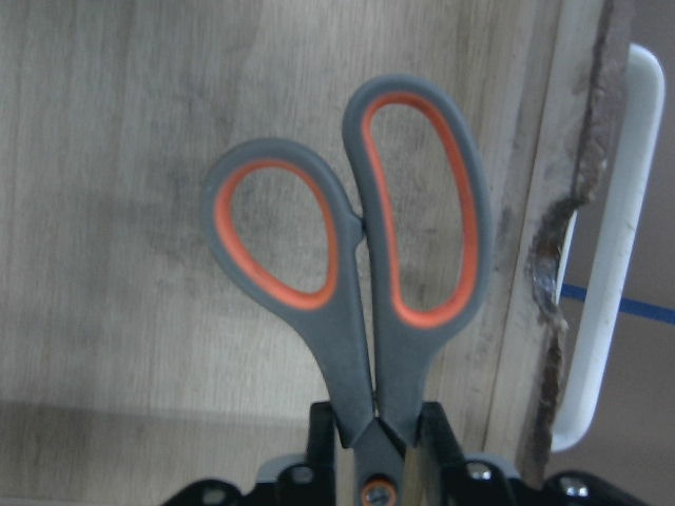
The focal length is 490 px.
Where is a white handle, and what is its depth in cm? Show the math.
Position in the image: (645, 86)
Edges: (572, 445), (651, 53)
Span in pixels = √((651 - 572)² + (445 - 53)²) = 400 px
Physical span ≈ 16.0 cm
Depth = focal length × physical span / span in pixels = 490 × 16.0 / 400 = 19.6 cm
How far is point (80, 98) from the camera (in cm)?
20.4
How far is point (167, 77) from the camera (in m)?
0.21
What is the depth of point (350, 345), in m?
0.14
